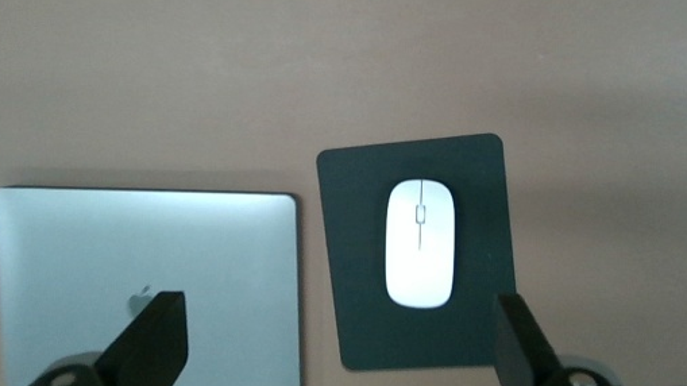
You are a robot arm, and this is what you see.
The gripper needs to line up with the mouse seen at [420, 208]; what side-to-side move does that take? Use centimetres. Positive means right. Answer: +5.0
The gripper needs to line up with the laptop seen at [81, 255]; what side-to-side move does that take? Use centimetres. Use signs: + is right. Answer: -26.7
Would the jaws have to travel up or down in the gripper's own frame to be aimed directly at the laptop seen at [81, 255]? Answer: down
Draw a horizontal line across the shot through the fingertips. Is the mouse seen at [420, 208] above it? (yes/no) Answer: yes
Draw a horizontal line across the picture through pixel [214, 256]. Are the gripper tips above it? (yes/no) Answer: no
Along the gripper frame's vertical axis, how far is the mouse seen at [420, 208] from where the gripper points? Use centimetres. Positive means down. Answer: +3.4
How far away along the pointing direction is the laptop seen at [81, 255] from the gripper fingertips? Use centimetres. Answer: 32.3
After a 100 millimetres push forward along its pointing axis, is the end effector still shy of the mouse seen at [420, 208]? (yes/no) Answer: yes
